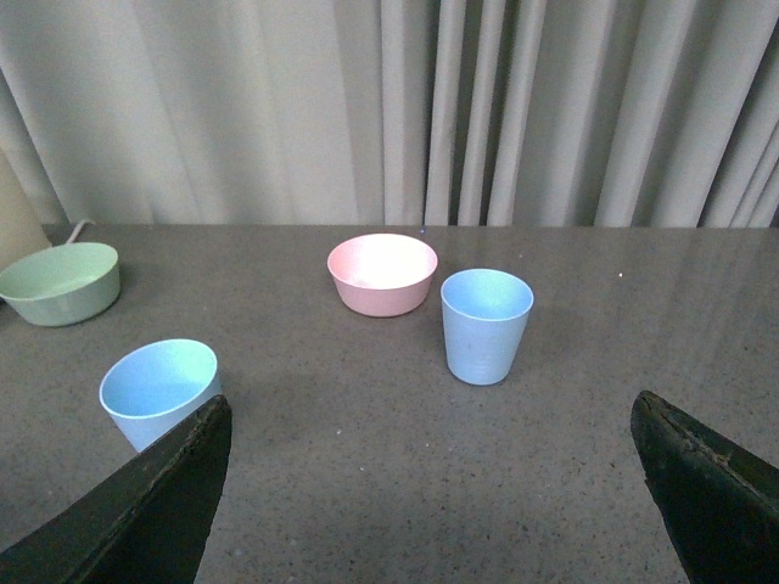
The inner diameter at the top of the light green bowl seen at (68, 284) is 112 mm.
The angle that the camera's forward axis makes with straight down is 58°.
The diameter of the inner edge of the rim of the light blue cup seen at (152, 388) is 70 mm.
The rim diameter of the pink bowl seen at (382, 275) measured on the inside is 117 mm.
